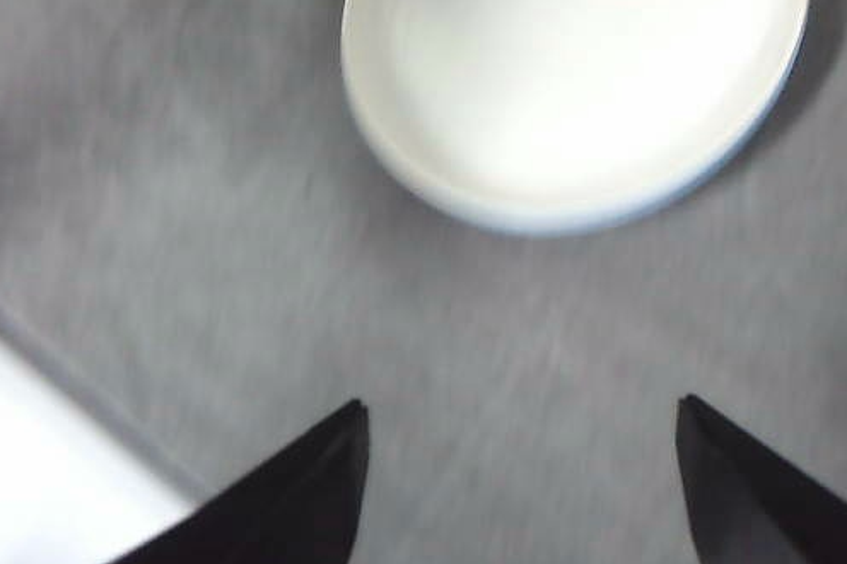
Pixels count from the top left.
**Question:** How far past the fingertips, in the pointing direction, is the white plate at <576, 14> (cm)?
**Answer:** Roughly 26.1 centimeters.

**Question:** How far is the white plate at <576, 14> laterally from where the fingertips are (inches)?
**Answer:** About 1.0 inches right.

